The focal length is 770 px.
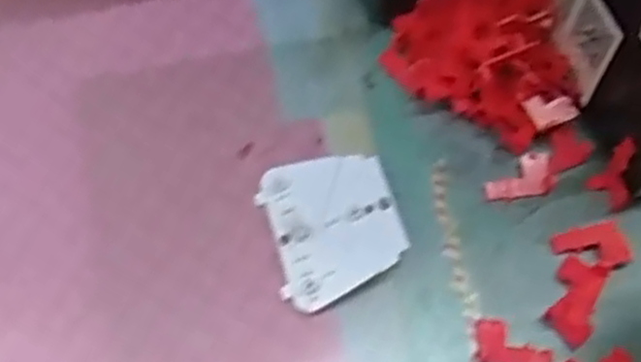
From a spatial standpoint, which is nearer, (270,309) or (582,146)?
(270,309)

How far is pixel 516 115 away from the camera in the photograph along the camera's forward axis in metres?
0.433

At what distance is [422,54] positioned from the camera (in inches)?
18.05

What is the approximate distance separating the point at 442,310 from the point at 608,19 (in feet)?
0.562

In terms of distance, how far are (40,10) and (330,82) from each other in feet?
0.606

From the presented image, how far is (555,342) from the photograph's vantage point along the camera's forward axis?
38.0cm

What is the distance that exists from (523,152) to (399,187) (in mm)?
77

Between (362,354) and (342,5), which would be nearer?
(362,354)

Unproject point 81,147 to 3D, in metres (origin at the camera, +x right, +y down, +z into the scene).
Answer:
(-0.135, -0.019, 0.439)

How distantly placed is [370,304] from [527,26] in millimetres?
180

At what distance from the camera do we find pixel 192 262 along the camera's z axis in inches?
16.02

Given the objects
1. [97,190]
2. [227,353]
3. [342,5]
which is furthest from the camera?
[342,5]

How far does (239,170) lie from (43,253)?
11.3 cm

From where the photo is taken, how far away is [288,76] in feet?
1.521

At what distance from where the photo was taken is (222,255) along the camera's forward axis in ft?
1.344

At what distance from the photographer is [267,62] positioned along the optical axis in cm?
46.8

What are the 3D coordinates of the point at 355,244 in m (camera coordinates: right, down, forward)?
(0.018, 0.032, 0.394)

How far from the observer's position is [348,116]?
1.471 ft

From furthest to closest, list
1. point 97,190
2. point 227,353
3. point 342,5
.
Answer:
point 342,5 → point 97,190 → point 227,353

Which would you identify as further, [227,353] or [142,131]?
[142,131]

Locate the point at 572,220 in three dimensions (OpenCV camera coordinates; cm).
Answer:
(13.8, 2.2, 41.8)

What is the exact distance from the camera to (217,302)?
1.295 ft

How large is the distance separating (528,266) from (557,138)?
82 millimetres
